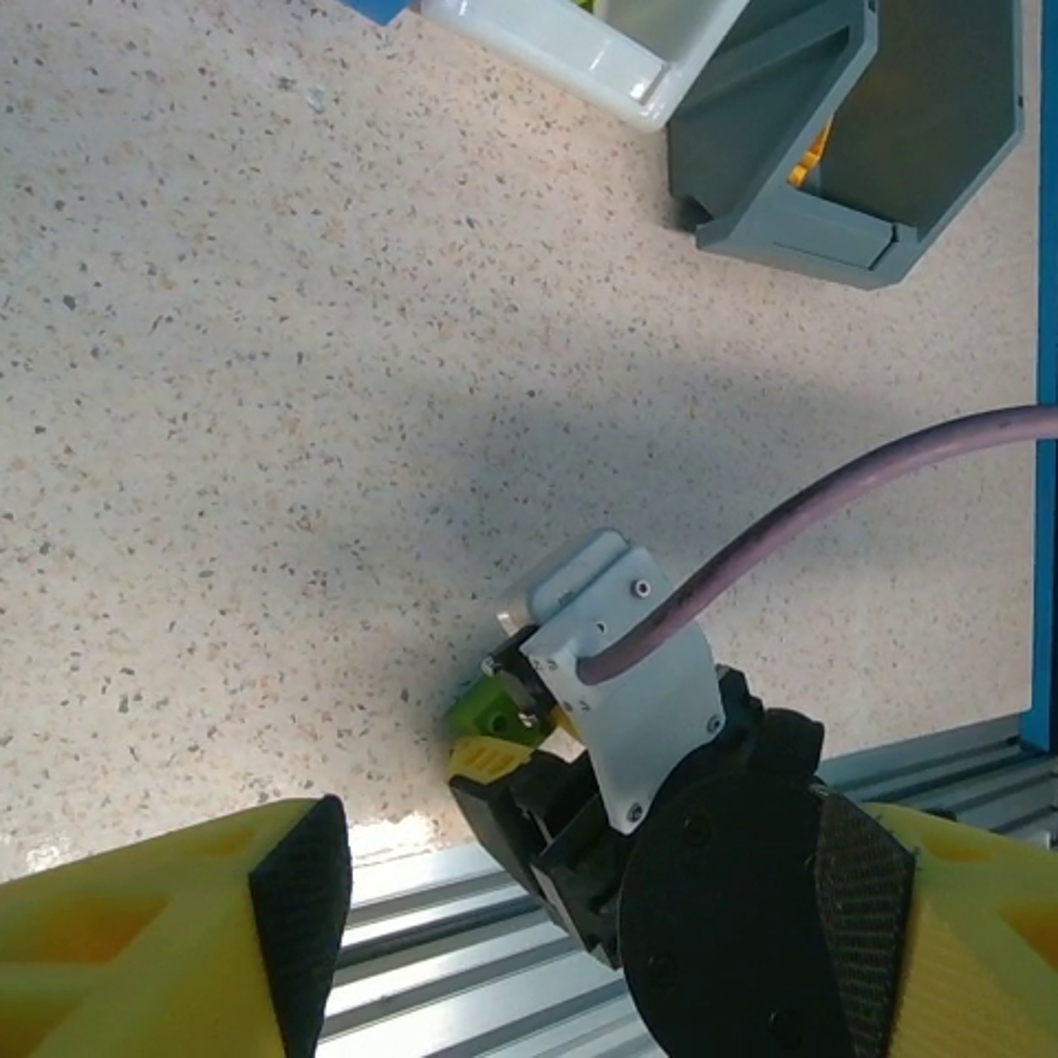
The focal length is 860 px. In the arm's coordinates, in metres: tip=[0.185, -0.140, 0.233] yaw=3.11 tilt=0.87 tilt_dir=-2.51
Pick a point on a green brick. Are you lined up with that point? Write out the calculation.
Green brick: at (477, 708)
Spot straight below the gripper: (89, 649)
Gap right in the picture: about 0.135 m
Gap up in the picture: about -0.032 m
Picture right, in the arm's axes = (cos(yaw), sin(yaw)) = (cos(3.11), sin(3.11)) = (-1.000, 0.032)
Picture up, in the arm's axes = (-sin(yaw), cos(yaw)) = (-0.032, -1.000)
Move = gap right * picture right + gap up * picture up = 0.135 * (-1.000, 0.032) + (-0.032) * (-0.032, -1.000) = (-0.134, 0.036) m
Target = tip + move = (0.185, -0.140) + (-0.134, 0.036) = (0.051, -0.104) m
Distance to move = sqrt((-0.134)^2 + 0.036^2) = 0.139 m
Lined up (within 0.02 m)? 0.139 >= 0.02, so no
